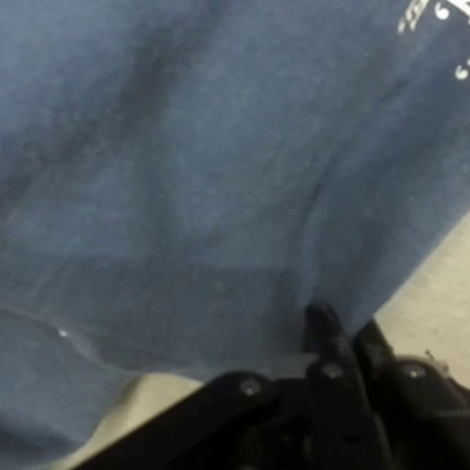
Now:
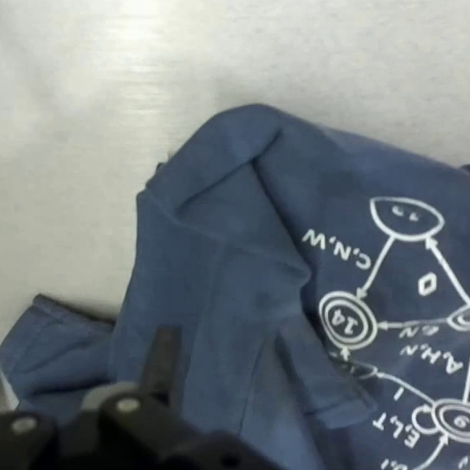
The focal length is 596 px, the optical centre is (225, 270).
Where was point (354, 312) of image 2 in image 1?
out of view
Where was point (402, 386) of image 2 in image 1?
out of view
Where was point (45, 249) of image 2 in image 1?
out of view
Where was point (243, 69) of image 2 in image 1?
out of view
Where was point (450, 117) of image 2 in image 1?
out of view
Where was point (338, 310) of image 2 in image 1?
out of view
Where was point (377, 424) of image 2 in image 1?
out of view
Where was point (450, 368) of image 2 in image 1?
out of view
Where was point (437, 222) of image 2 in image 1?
out of view
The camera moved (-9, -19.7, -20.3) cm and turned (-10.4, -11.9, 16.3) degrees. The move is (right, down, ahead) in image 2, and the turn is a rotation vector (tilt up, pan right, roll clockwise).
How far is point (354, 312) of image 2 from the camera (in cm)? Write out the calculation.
Same point in image 1: out of view, so can't triangulate
Estimated depth ≈ 25.6 cm
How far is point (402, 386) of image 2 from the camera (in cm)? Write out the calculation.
Same point in image 1: out of view, so can't triangulate
Estimated depth ≈ 29.2 cm
